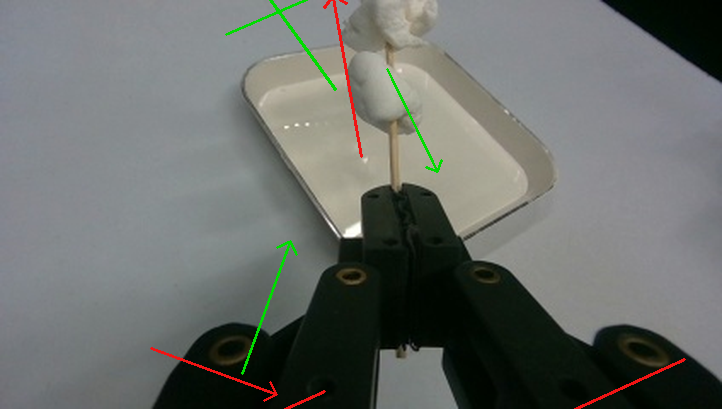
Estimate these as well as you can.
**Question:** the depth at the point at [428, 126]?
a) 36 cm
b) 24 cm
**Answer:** b)

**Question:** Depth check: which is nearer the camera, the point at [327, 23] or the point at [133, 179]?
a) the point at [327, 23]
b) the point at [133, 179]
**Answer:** b)

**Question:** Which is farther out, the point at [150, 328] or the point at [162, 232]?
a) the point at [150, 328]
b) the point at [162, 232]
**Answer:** b)

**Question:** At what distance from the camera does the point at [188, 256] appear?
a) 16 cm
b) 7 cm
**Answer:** a)

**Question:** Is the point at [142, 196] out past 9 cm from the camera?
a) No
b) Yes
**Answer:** b)

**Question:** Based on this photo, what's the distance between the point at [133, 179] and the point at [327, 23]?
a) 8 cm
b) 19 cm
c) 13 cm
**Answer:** b)

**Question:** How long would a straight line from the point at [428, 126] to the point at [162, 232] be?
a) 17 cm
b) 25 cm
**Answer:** a)

